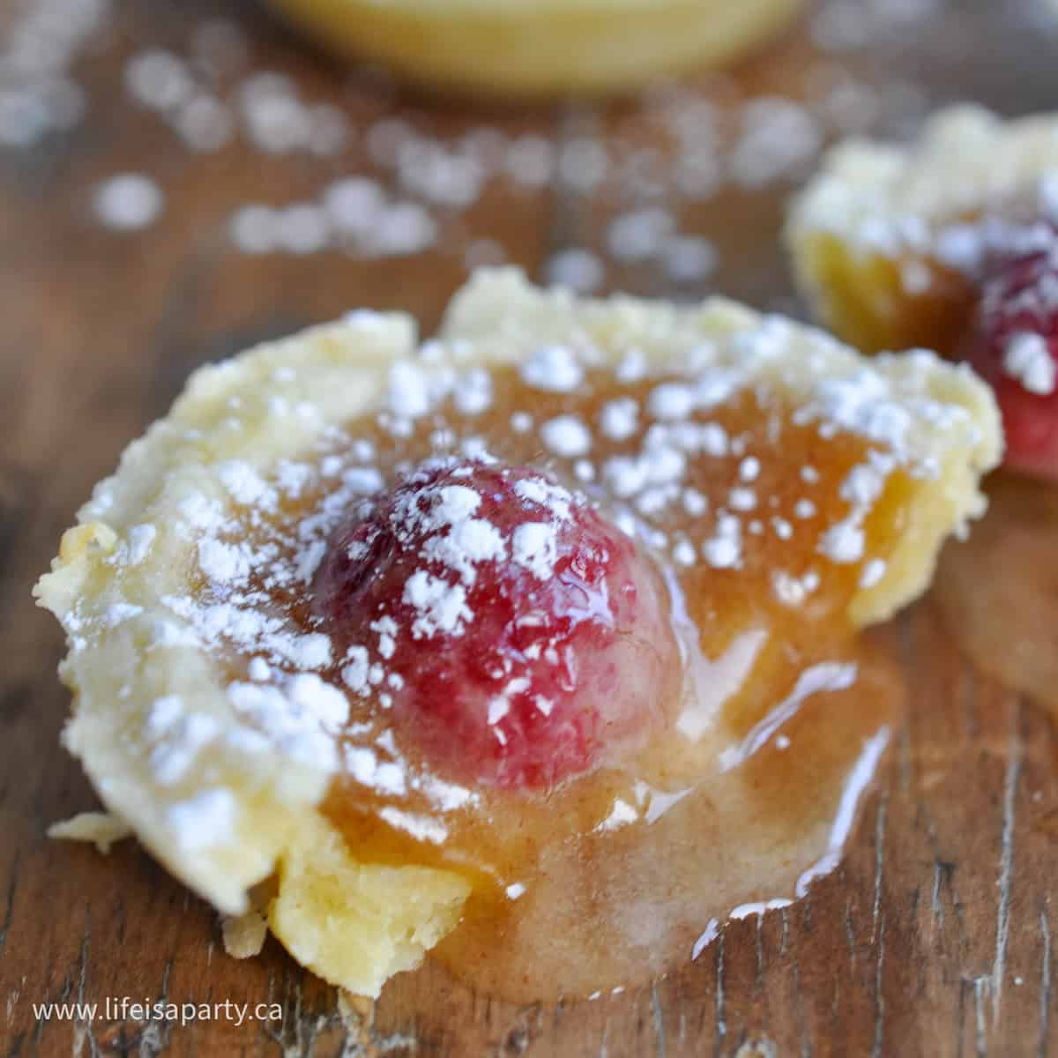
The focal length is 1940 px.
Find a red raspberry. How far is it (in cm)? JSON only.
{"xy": [501, 625], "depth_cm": 10.2}
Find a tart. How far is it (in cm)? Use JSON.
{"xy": [511, 625], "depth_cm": 10.2}
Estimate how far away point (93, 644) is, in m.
0.10
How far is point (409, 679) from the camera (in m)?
0.10
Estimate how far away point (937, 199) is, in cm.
13.2
